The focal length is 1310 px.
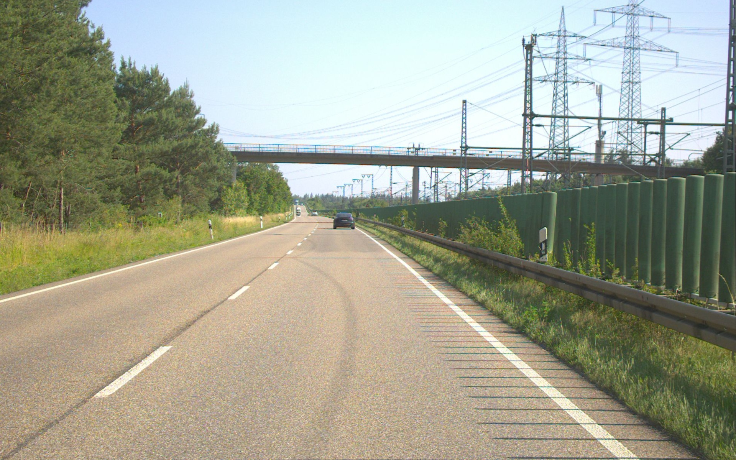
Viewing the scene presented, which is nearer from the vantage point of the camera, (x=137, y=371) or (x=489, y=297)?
(x=137, y=371)

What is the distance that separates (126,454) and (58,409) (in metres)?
2.04

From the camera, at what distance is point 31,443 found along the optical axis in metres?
8.56

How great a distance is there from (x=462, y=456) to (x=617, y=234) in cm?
990

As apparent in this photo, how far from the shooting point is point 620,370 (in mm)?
11862

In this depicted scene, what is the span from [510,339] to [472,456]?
7768 millimetres

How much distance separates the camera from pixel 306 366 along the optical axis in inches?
511

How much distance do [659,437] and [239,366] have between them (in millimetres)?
5091

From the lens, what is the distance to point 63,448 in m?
8.37

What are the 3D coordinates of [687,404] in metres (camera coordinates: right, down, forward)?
(2.34, 1.29, 9.54)

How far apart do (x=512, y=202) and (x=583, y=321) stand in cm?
1328

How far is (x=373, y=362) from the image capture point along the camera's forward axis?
13.5m

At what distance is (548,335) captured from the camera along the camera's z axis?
15.8 metres

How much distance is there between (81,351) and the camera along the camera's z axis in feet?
46.7

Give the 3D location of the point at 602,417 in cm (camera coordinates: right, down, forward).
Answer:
(180, 145, 998)

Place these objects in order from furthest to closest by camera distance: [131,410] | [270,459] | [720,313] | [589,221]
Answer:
[589,221] → [720,313] → [131,410] → [270,459]

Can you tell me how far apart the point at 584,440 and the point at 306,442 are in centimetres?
189

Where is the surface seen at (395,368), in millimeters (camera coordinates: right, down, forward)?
(298, 1399, 12876)

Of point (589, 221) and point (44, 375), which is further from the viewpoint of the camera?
point (589, 221)

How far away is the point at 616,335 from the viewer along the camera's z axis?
49.1 feet

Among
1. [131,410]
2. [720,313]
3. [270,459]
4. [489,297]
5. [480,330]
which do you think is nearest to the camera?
[270,459]

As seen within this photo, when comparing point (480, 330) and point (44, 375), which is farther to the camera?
point (480, 330)

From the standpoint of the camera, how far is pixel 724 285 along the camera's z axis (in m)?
12.6
